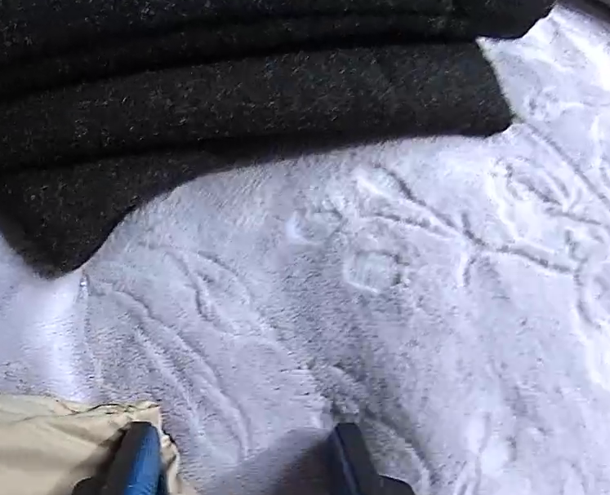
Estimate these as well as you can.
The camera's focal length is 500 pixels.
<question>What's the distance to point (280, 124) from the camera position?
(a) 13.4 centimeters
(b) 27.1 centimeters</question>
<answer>a</answer>
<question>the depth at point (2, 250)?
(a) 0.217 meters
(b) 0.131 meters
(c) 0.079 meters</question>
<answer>b</answer>
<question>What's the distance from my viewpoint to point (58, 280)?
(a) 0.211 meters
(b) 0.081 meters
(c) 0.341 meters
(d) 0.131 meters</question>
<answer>d</answer>
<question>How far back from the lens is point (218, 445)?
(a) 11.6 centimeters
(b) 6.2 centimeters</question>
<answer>a</answer>
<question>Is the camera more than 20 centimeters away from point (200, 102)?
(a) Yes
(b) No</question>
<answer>b</answer>
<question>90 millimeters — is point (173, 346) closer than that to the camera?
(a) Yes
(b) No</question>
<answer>b</answer>
